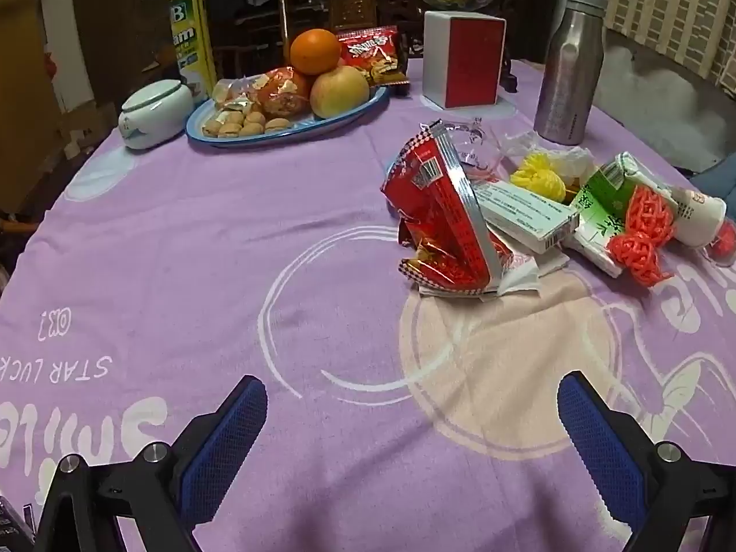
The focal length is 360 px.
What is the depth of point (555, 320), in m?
0.24
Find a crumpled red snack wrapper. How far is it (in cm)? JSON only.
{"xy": [447, 214], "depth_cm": 22.3}
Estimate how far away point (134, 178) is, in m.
0.37
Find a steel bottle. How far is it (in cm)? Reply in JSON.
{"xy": [571, 70], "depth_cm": 35.7}
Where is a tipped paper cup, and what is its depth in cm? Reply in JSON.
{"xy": [695, 214], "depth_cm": 24.4}
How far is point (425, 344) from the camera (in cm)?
22.3
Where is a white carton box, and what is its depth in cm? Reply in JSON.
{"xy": [525, 214], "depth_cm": 25.9}
